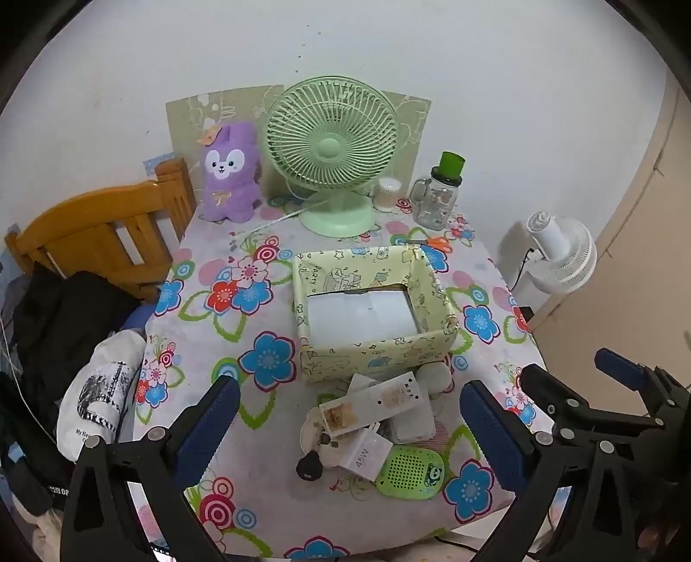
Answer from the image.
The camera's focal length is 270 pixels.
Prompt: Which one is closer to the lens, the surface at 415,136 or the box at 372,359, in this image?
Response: That would be the box at 372,359.

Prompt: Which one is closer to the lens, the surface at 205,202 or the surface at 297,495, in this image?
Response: That would be the surface at 297,495.

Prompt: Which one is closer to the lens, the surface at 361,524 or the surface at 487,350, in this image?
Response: That would be the surface at 361,524.

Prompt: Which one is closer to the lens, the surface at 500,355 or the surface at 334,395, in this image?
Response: That would be the surface at 334,395.

